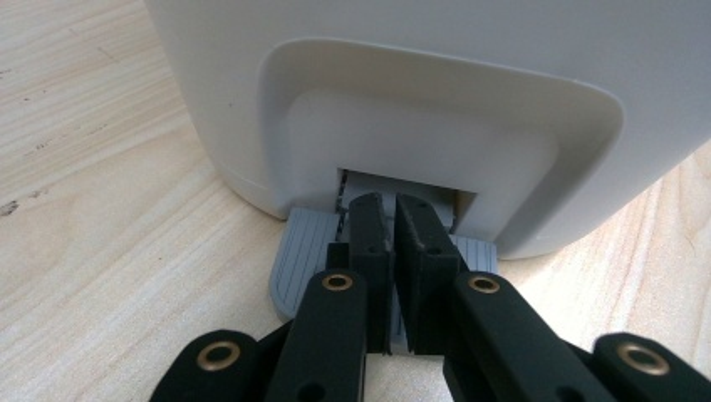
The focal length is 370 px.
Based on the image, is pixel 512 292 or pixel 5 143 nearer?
pixel 512 292

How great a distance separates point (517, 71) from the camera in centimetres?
6.4

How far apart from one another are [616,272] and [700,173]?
0.082m

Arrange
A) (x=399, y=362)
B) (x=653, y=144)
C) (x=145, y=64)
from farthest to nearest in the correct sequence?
(x=145, y=64)
(x=399, y=362)
(x=653, y=144)

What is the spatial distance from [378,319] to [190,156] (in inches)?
4.27

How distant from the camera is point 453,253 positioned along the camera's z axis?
0.071 m

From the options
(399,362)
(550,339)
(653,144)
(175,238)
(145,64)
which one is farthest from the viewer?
(145,64)

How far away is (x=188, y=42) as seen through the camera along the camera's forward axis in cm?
7.6

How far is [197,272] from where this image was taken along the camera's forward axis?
116 mm

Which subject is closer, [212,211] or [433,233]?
[433,233]

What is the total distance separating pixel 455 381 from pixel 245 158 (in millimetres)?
76

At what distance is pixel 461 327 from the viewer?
2.55 inches

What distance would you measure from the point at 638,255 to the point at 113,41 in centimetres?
26.1

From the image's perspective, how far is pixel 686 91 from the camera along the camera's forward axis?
0.066m

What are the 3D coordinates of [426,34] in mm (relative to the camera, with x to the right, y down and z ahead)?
(12, -28, 61)

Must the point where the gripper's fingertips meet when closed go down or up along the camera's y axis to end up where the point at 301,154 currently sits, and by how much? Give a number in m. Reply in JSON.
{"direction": "up", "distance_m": 0.020}

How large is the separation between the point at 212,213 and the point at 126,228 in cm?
2.8

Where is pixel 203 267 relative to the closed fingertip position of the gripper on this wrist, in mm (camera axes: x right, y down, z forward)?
(-59, 14, 4)

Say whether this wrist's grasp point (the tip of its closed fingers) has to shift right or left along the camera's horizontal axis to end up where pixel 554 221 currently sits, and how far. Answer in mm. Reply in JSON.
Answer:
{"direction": "right", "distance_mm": 47}

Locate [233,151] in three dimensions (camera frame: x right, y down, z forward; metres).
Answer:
(-0.034, -0.014, 0.102)

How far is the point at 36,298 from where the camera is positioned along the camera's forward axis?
107mm

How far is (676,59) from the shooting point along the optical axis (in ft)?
0.199

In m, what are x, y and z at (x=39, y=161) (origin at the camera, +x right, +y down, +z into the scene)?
(-0.121, -0.015, 0.138)

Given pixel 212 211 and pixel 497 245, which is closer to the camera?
pixel 497 245

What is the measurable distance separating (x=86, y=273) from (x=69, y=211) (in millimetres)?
28

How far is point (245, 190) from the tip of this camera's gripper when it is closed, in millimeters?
47

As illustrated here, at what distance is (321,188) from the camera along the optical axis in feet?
0.356
